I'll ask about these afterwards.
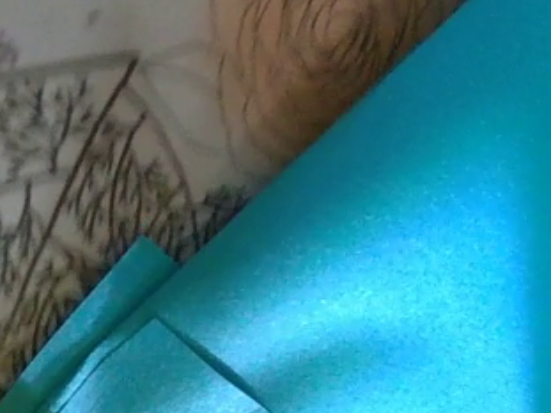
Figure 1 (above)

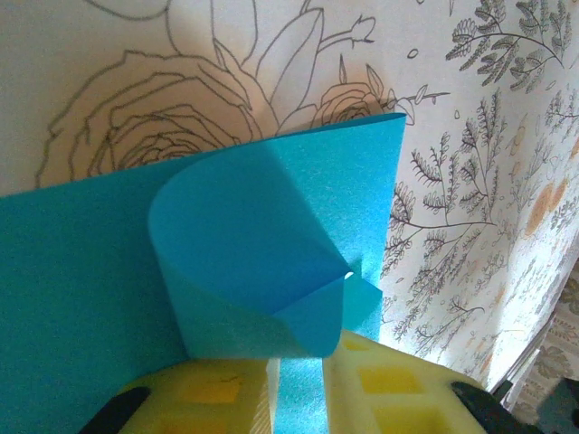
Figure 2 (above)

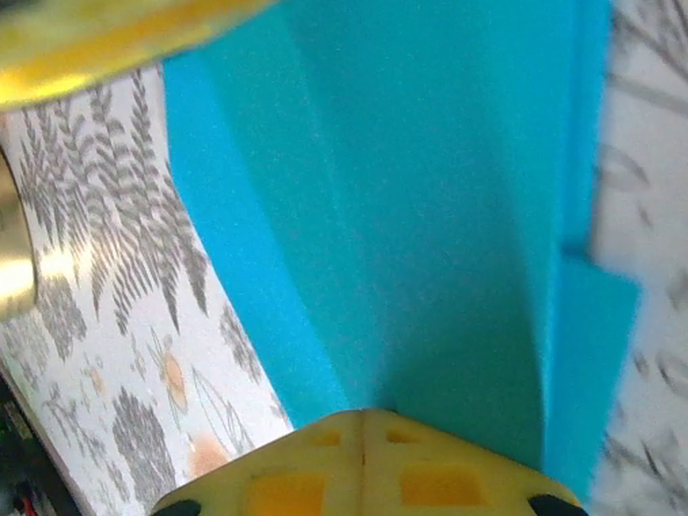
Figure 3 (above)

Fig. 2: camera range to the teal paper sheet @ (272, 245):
0.08 meters
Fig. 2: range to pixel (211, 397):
0.06 meters
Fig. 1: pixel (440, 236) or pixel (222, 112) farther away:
Pixel (440, 236)
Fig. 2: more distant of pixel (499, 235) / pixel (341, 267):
Pixel (499, 235)
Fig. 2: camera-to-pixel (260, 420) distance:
0.06 meters
